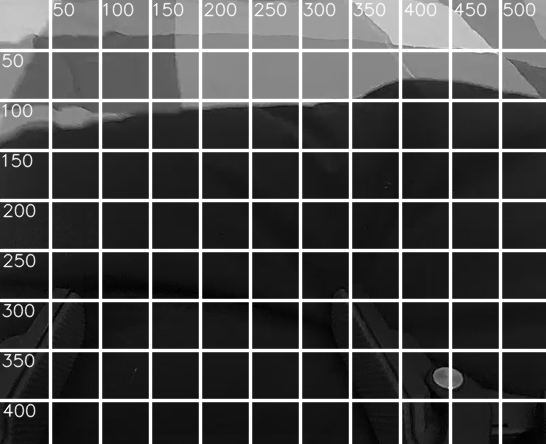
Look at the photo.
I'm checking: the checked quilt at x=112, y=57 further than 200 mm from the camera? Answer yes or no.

Yes.

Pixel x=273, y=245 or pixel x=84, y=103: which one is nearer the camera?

Pixel x=273, y=245.

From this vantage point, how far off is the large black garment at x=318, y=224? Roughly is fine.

~135 mm.

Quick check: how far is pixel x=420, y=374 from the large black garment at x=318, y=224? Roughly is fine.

~63 mm.

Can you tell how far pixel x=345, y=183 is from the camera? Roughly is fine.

~142 mm.

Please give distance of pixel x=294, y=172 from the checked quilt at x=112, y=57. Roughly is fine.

~357 mm.

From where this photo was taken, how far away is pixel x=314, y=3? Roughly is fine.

~546 mm.

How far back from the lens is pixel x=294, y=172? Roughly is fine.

~140 mm.

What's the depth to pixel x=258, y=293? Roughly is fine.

~123 mm.

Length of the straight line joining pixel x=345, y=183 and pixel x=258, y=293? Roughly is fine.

~48 mm.

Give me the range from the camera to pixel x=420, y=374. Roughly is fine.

~84 mm.

